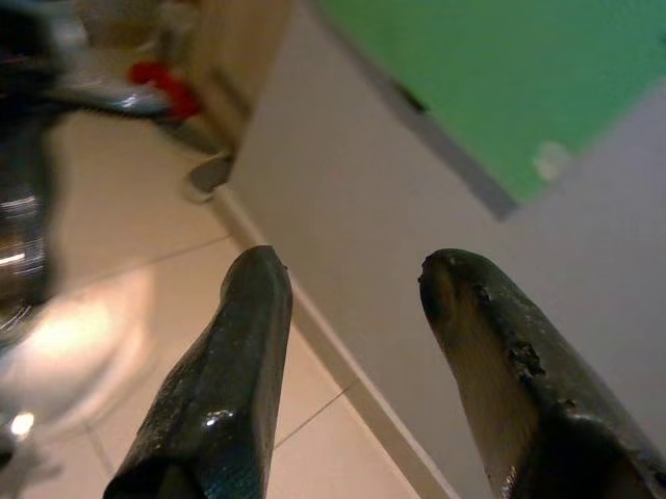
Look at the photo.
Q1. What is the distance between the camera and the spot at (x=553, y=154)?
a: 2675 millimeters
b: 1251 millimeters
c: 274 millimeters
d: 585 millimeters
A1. d: 585 millimeters

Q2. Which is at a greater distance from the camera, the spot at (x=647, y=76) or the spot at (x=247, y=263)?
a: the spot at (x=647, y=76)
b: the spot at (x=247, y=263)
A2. a: the spot at (x=647, y=76)

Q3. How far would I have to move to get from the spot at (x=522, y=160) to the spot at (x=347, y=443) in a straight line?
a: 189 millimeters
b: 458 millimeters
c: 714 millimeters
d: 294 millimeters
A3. c: 714 millimeters

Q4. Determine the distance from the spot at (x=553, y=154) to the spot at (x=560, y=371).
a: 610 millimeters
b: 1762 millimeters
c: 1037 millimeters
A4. a: 610 millimeters

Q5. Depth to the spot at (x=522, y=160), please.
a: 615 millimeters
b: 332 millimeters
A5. a: 615 millimeters

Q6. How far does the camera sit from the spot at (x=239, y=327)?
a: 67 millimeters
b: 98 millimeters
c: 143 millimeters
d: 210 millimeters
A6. a: 67 millimeters

